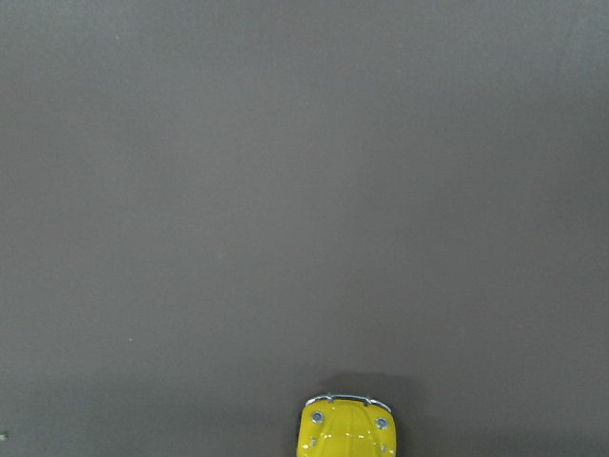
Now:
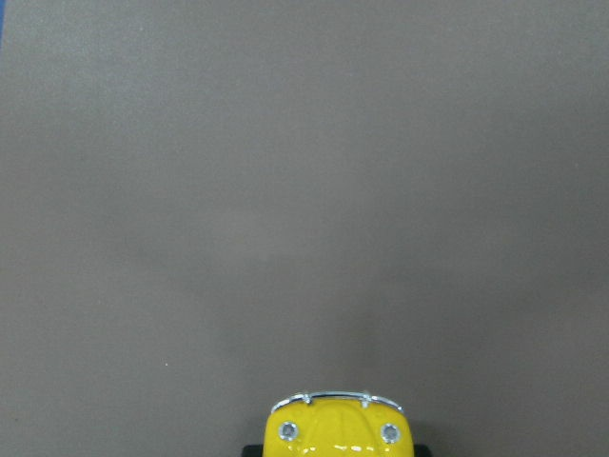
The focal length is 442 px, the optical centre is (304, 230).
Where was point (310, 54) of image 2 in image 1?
[273, 81]
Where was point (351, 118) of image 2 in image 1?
[305, 143]
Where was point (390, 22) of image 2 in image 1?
[347, 58]
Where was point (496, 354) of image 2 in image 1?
[403, 350]
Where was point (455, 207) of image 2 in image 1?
[384, 229]
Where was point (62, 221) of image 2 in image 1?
[39, 211]
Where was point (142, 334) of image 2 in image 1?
[110, 314]
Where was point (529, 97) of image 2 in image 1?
[458, 141]
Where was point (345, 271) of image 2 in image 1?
[288, 275]
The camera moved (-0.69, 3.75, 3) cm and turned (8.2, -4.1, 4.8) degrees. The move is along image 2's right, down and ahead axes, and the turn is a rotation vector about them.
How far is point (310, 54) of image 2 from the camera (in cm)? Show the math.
Match in image 1: (273, 81)
Lens distortion: small
Without the rotation = (273, 81) rotated by (-8.2, 4.1, -4.8) degrees = (296, 151)
Shift in y = 151 - 54 = 97 px
Pixels from centre = 151 - 230 = -79 px
Depth = (focal length * move down - pixels from centre * move ahead) / shift = (442 * 3.75 - (-79) * 3) / 97 = (1657.5 - (-237)) / 97 = 1894.5 / 97 = 19.5 cm
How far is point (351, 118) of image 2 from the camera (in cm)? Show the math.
Match in image 1: (305, 143)
Lens distortion: small
Without the rotation = (305, 143) rotated by (-8.2, 4.1, -4.8) degrees = (332, 206)
Shift in y = 206 - 118 = 88 px
Pixels from centre = 206 - 230 = -24 px
Depth = (focal length * move down - pixels from centre * move ahead) / shift = (442 * 3.75 - (-24) * 3) / 88 = (1657.5 - (-72)) / 88 = 1729.5 / 88 = 19.7 cm
